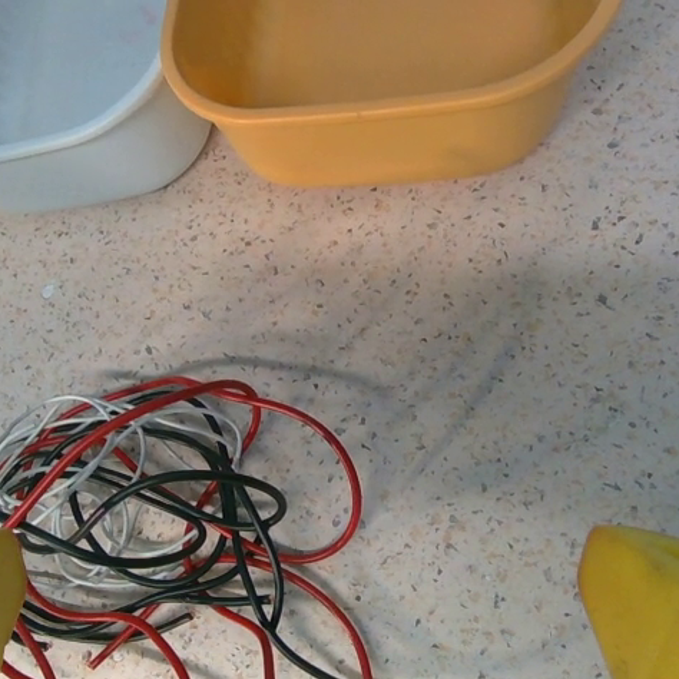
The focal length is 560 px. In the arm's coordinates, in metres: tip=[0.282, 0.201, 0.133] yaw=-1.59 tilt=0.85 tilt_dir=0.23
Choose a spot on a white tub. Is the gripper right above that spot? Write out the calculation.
White tub: pixel (33, 103)
Going straight down, the gripper lands at: (392, 557)
Gap right in the picture ≈ -0.190 m
Gap up in the picture ≈ 0.252 m
Picture right, in the arm's axes = (cos(yaw), sin(yaw)) = (cos(-1.59), sin(-1.59)) = (-0.019, -1.000)
Picture up, in the arm's axes = (-sin(yaw), cos(yaw)) = (1.000, -0.019)
Move = gap right × picture right + gap up × picture up = -0.190 × (-0.019, -1.000) + 0.252 × (1.000, -0.019) = (0.256, 0.185) m
New position = tip + move = (0.282, 0.201) + (0.256, 0.185) = (0.538, 0.386) m
Distance to move = √(0.256² + 0.185²) = 0.316 m
Lined up (within 0.02 m)? 0.316 ≥ 0.02, so no
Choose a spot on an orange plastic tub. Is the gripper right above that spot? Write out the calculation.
Orange plastic tub: pixel (328, 92)
Going straight down, the gripper lands at: (392, 557)
Gap right in the picture ≈ -0.013 m
Gap up in the picture ≈ 0.209 m
Picture right, in the arm's axes = (cos(yaw), sin(yaw)) = (cos(-1.59), sin(-1.59)) = (-0.019, -1.000)
Picture up, in the arm's axes = (-sin(yaw), cos(yaw)) = (1.000, -0.019)
Move = gap right × picture right + gap up × picture up = -0.013 × (-0.019, -1.000) + 0.209 × (1.000, -0.019) = (0.209, 0.009) m
New position = tip + move = (0.282, 0.201) + (0.209, 0.009) = (0.491, 0.210) m
Distance to move = √(0.209² + 0.009²) = 0.209 m
Lined up (within 0.02 m)? 0.209 ≥ 0.02, so no
